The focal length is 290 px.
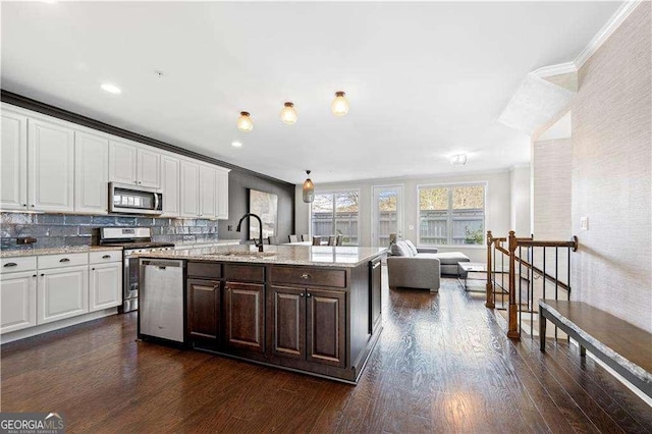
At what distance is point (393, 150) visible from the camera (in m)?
5.30

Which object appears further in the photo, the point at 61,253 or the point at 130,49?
the point at 61,253

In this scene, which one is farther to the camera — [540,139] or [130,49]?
[540,139]

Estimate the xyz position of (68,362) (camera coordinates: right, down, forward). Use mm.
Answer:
(-2178, 1229, 2422)

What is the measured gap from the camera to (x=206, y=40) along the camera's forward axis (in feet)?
7.08

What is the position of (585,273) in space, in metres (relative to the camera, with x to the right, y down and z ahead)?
(2.29, 0.50, 2.52)

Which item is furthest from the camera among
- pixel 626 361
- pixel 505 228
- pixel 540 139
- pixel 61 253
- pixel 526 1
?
pixel 505 228

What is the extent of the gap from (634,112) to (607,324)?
144 centimetres

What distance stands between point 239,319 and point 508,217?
7.21 meters

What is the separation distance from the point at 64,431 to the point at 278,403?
3.88 ft

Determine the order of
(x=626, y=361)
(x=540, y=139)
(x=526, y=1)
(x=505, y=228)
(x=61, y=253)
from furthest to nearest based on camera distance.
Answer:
(x=505, y=228) > (x=540, y=139) > (x=61, y=253) > (x=526, y=1) > (x=626, y=361)

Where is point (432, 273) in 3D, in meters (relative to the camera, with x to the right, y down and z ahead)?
(1.84, 0.98, 4.93)

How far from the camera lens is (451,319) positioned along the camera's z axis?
137 inches

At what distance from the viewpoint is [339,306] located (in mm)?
2078

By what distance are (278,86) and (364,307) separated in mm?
2271

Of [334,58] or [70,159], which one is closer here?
[334,58]

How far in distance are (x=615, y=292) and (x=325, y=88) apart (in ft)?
9.65

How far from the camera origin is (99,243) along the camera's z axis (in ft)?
12.9

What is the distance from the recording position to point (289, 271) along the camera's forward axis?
2232mm

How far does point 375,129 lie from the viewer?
4156mm

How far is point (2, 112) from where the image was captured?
2830 millimetres

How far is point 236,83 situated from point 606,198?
131 inches

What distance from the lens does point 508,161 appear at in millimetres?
6262
